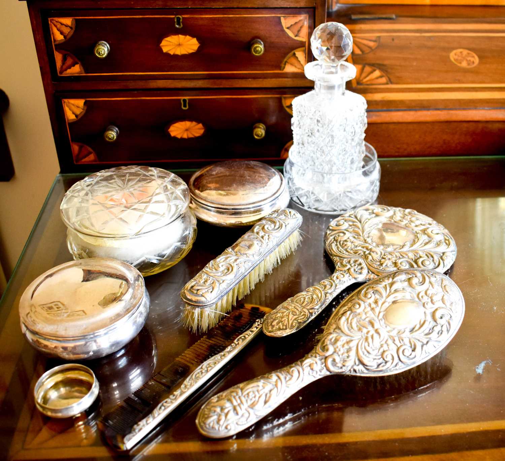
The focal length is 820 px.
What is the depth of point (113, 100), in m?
0.80
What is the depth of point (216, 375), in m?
0.61
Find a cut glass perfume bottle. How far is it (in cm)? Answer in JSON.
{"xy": [331, 133], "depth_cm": 77.1}
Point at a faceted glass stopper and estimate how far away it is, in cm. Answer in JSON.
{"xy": [331, 42], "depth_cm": 72.4}
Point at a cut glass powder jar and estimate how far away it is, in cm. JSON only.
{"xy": [130, 217], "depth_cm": 68.0}
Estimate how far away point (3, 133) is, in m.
1.00
